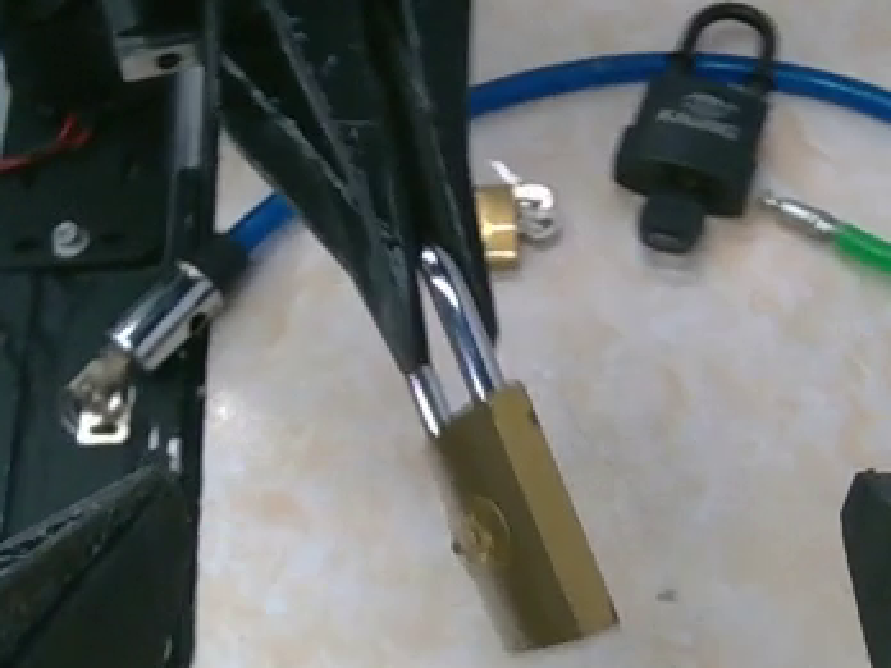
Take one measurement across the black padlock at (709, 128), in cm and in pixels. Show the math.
True size ~ 5.1 cm
Opposite edges: (637, 111), (759, 141)
Apparent size = sqrt((759 - 637)**2 + (141 - 111)**2) = 126 px
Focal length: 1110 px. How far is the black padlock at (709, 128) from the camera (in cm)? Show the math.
Distance = focal length * true size / apparent size = 1110 * 5.1 / 126 = 44.9 cm
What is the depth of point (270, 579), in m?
0.39
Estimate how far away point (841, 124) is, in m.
0.48
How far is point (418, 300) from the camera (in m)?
0.23
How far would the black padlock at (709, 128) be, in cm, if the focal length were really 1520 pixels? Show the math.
Distance = focal length * true size / apparent size = 1520 * 5.1 / 126 = 61.5 cm
